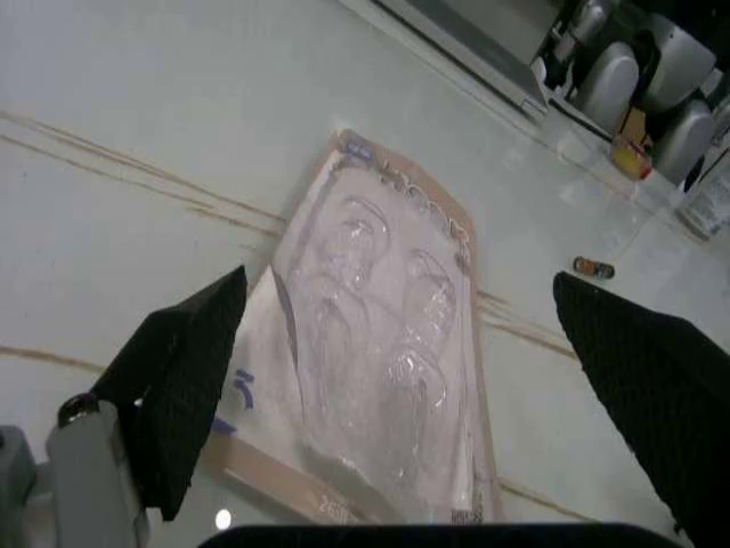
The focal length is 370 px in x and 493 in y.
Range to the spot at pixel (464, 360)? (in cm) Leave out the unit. 17
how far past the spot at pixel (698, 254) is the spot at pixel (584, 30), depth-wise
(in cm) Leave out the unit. 29
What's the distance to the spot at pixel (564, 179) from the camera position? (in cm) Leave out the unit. 41
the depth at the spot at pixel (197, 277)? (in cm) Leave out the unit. 14
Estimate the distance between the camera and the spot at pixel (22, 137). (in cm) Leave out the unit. 14
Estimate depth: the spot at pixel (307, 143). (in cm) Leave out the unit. 23
